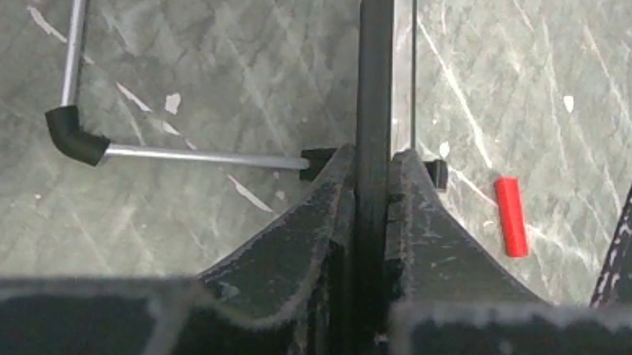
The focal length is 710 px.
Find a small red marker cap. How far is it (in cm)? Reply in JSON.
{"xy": [505, 188], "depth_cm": 37.5}
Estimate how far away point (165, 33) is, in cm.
28.7
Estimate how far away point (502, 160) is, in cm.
38.7
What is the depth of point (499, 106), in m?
0.395
